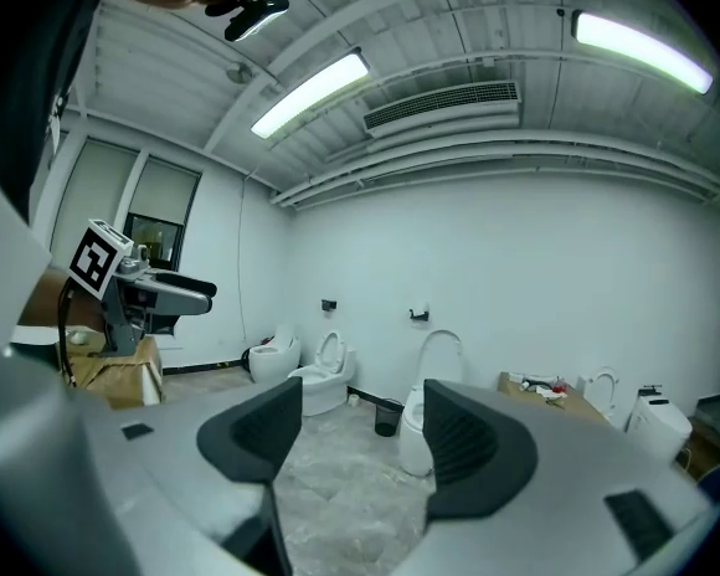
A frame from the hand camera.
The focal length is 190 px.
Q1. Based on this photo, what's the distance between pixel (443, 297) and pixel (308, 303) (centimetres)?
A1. approx. 183cm

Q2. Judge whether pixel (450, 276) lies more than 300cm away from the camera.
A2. no

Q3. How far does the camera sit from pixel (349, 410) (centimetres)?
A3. approx. 180cm

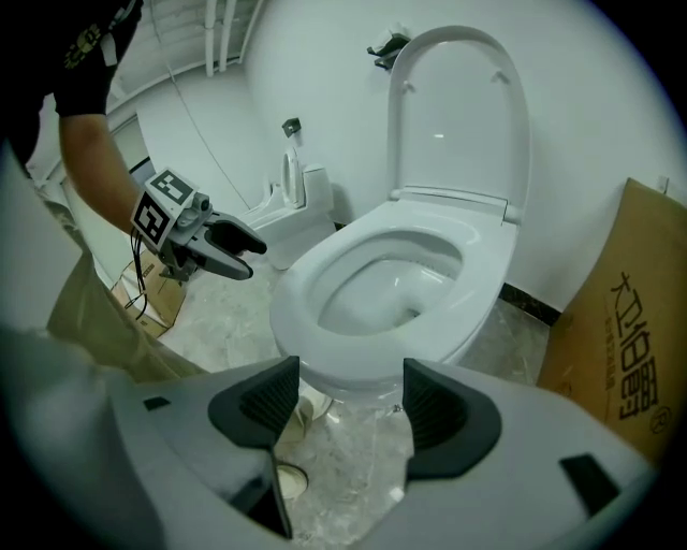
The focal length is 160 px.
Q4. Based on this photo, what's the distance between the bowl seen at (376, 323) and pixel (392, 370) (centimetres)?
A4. approx. 36cm

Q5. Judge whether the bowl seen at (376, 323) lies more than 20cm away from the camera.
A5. yes

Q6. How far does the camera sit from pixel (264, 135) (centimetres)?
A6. approx. 173cm

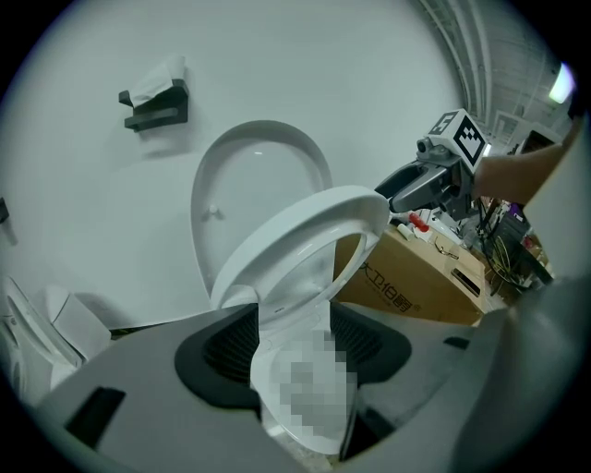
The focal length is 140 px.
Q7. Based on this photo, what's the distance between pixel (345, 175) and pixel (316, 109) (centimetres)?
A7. approx. 33cm

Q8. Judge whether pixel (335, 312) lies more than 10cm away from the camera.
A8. no

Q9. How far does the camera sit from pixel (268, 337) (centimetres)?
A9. approx. 38cm

